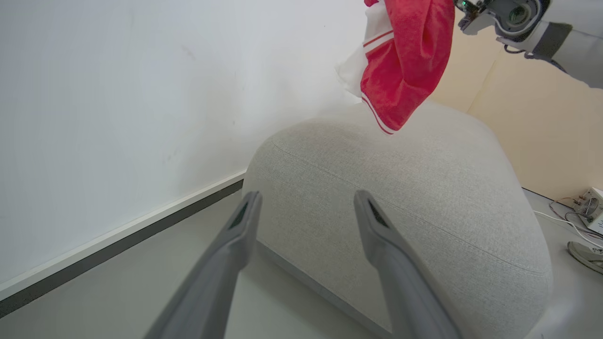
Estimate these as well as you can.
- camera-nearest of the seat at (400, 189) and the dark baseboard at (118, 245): seat
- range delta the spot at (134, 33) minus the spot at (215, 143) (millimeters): -268
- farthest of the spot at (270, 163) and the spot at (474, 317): spot at (270, 163)
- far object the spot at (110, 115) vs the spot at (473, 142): spot at (473, 142)
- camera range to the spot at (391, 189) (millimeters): 373
